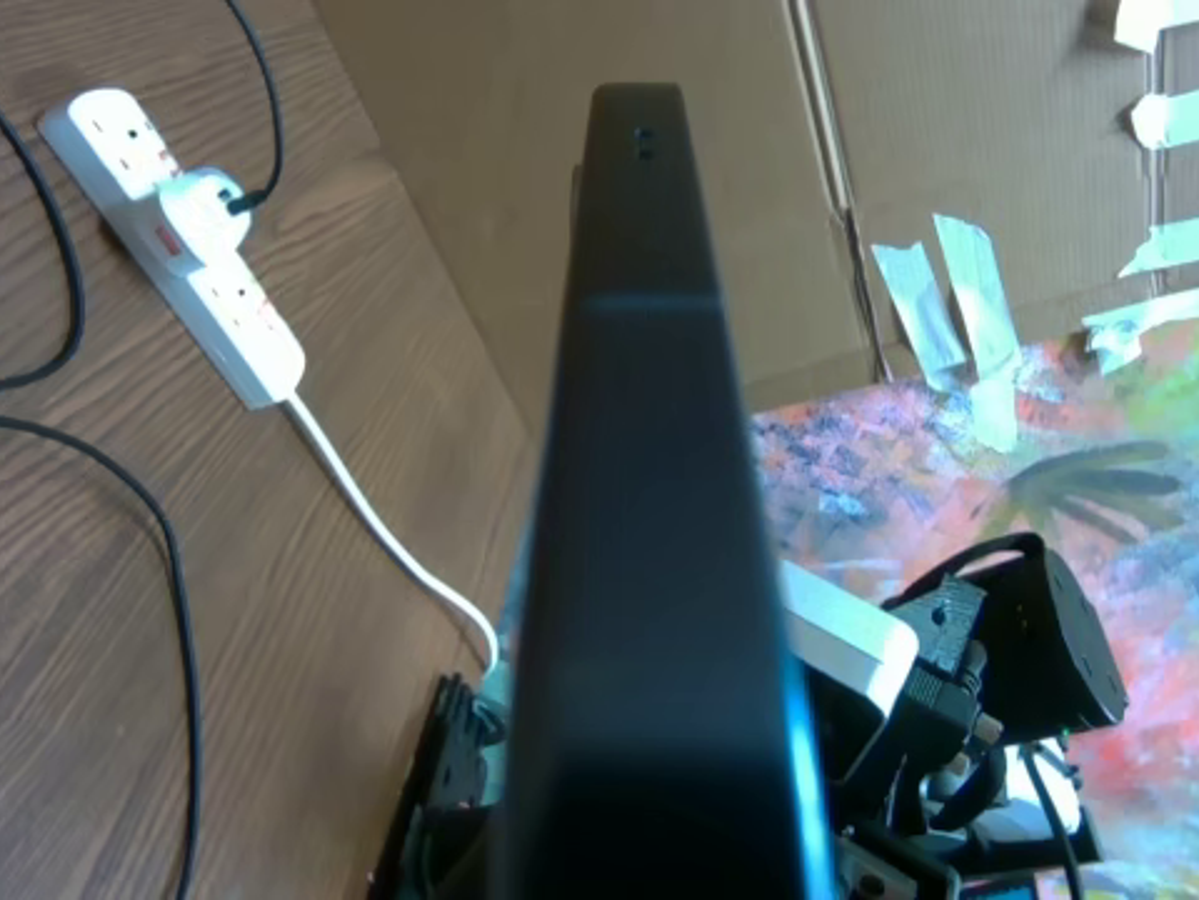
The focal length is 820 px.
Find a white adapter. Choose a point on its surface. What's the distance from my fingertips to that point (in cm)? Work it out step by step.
Where the fingertips would meet: pixel (638, 739), depth ≈ 9.5 cm
White adapter: pixel (158, 201), depth ≈ 45.6 cm
Forward = object depth − fingertip depth = 45.6 − 9.5 = 36.1 cm
Right of the fingertips ≈ -27.6 cm
Down from the fingertips ≈ -17.5 cm
Distance = √(forward² + right² + down²) = √(36.1² + (-27.6)² + (-17.5)²) = 48.7 cm
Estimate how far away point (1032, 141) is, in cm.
81.2
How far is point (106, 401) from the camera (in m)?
0.446
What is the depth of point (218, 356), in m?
0.528
